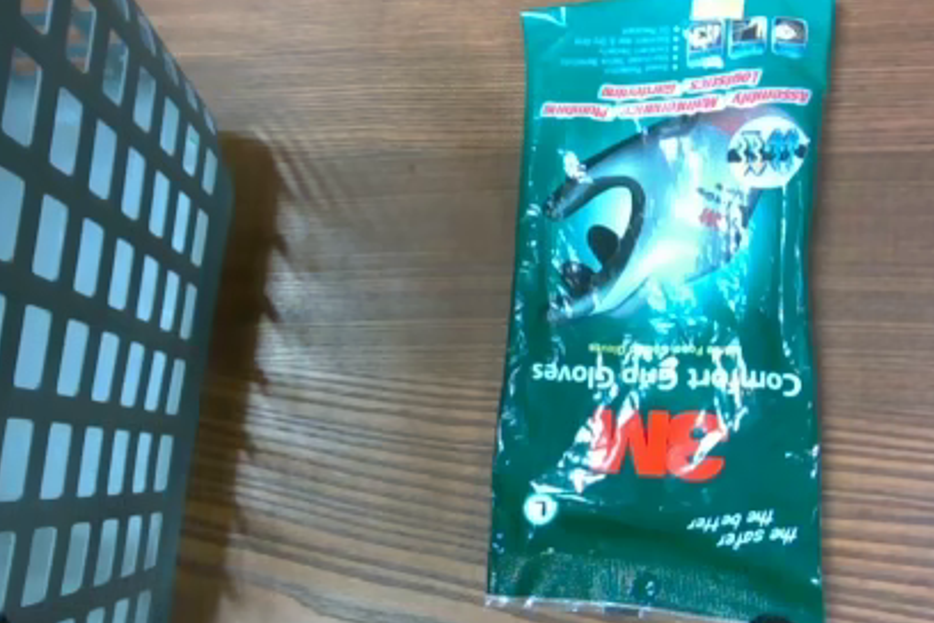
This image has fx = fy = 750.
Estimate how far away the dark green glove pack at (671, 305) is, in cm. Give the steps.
Real span ≈ 12.9 cm
Opposite edges: (513, 303), (808, 307)
Apparent span = √((808 − 513)² + (307 − 303)²) = 295 px
Distance from the camera = focal length × real span / apparent span = 750 × 12.9 / 295 = 32.8 cm
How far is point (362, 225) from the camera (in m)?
0.40
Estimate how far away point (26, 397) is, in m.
0.24
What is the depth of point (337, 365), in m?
0.39
